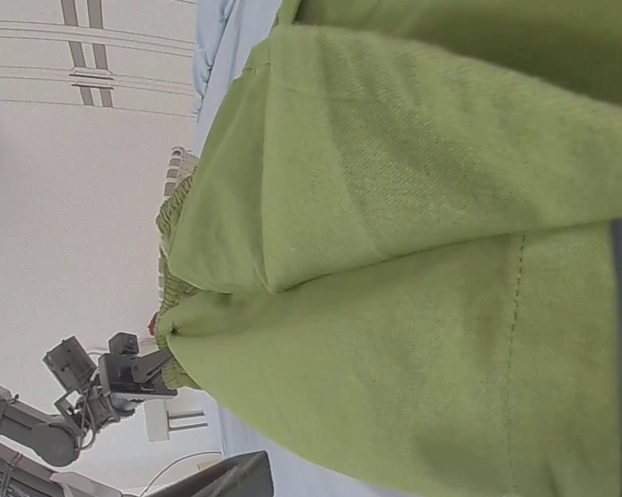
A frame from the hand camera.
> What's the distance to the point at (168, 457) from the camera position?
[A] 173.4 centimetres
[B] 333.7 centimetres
B
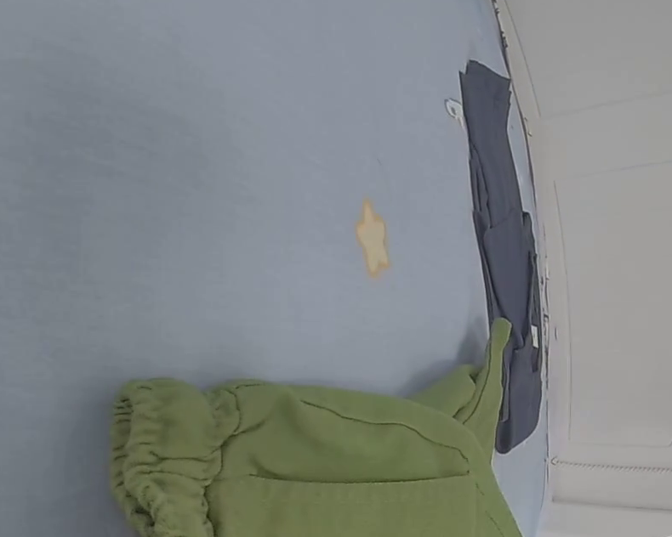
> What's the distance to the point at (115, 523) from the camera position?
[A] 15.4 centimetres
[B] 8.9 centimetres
B
